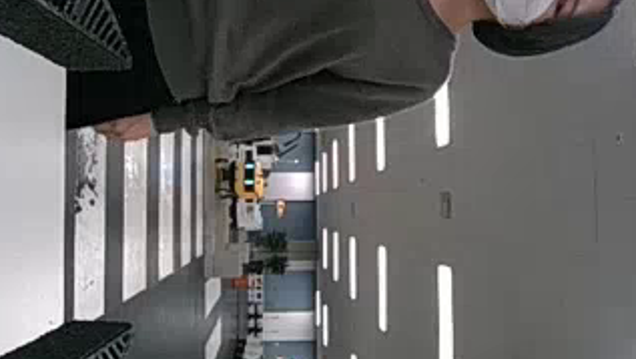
**How far off is the spot at column 596, row 209 from whoever took this picture? In meters, please. Format: JSON**
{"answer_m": 2.33}

**Determine whether the spot at column 592, row 253 is positioned farther from the camera than the spot at column 488, row 87. Format: JSON**
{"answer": false}

**I want the one farther from the camera, the spot at column 576, row 281 or the spot at column 245, row 343. Format: JSON**
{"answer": "spot at column 245, row 343"}

**Camera distance of the spot at column 55, row 79? In meters, please. Format: JSON**
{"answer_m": 0.55}

**What's the range from the camera to the spot at column 614, row 341? In meters, please. Format: JSON**
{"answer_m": 2.19}

**What is the Euclidean distance between the spot at column 55, row 79 and the spot at column 488, row 87? In meters, please. Format: JSON**
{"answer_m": 3.43}

